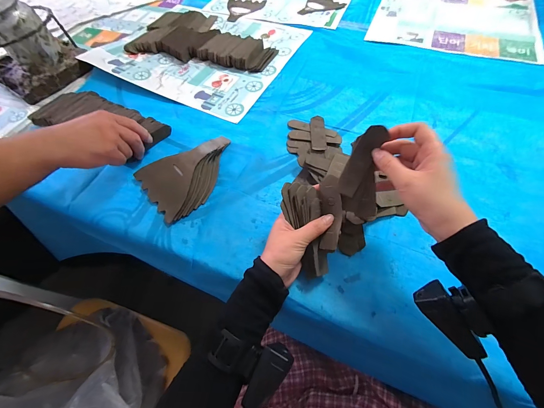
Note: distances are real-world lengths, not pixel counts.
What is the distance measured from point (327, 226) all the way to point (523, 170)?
0.349 m

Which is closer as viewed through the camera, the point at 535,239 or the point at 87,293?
the point at 535,239

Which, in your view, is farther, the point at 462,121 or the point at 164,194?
the point at 462,121

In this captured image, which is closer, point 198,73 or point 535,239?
point 535,239

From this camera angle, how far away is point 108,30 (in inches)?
28.51

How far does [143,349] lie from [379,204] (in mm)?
614

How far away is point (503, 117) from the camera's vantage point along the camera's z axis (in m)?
0.457

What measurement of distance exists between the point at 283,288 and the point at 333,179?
15.0 centimetres

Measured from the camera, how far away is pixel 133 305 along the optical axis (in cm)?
127.0

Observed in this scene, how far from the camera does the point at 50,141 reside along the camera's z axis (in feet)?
1.139

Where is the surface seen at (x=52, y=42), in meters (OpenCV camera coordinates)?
(-0.504, -0.372, 0.570)

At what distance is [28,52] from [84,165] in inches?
16.33

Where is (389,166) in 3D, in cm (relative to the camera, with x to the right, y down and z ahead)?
(12.9, -4.1, 27.2)

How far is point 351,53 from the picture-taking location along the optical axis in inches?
22.98

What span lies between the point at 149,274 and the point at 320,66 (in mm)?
1280

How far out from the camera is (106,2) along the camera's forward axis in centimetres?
81.6

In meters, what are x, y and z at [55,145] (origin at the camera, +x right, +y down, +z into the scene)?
(-0.305, -0.083, 0.350)

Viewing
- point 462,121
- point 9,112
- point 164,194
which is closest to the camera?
point 164,194

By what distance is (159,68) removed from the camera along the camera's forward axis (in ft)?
1.973

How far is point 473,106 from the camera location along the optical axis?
0.478 meters

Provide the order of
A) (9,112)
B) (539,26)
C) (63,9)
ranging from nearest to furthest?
(9,112) < (539,26) < (63,9)

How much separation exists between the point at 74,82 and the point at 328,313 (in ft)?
2.434

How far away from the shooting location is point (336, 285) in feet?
1.089
